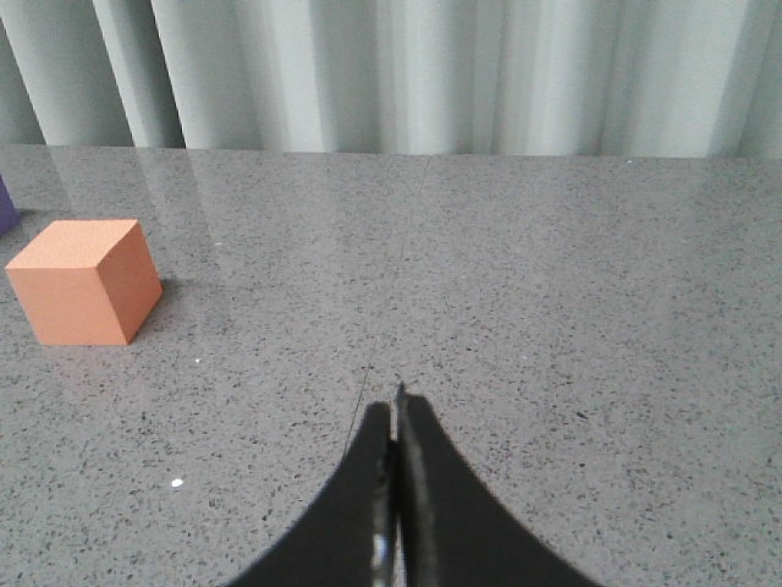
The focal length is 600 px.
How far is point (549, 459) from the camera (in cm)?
30.5
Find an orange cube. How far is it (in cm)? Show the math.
Location: (86, 281)
Edge pixels: (82, 220), (84, 343)
Size in pixels = √((84 − 82)² + (343 − 220)²) = 123 px
Actual size ≈ 8.3 cm
Depth = focal length × actual size ÷ size in pixels = 600 × 8.3 ÷ 123 = 40.5 cm
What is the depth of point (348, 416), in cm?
33.5
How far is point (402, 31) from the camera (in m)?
0.594
